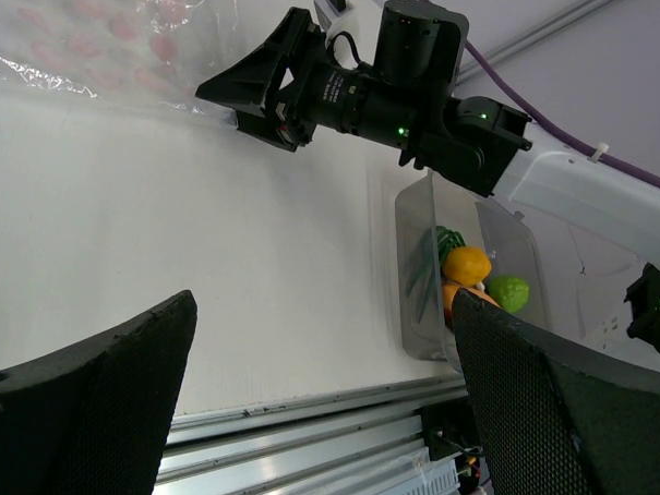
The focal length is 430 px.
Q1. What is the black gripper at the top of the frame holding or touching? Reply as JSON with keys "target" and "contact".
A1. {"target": "clear plastic sheet or bag with pinkish-red spots", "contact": "appears to be touching or gripping its edge"}

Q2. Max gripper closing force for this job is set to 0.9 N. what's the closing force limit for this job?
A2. The closing force limit is 0.9 N.

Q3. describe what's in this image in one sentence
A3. A wrist camera view of a white work surface, with a black gripper on a white robot arm near clear plastic with pinkish-red spots, and a translucent bin of yellow, orange and green produce-like items at the right.

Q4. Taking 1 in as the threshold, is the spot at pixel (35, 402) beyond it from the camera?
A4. yes

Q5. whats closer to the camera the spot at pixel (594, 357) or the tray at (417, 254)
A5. spot at pixel (594, 357)

